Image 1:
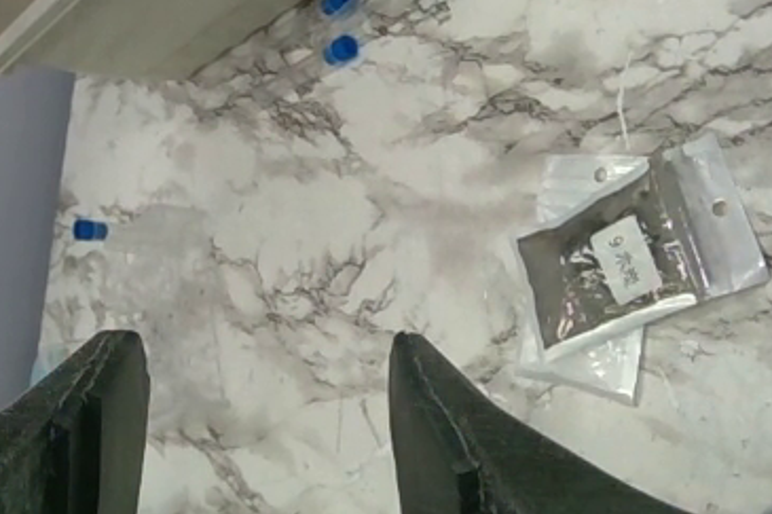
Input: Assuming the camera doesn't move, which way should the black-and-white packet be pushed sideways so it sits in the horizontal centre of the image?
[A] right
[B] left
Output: B
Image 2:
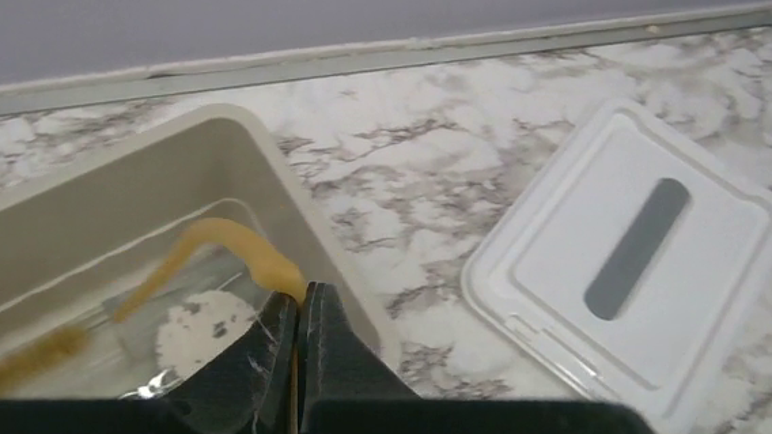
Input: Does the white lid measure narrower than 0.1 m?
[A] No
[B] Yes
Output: A
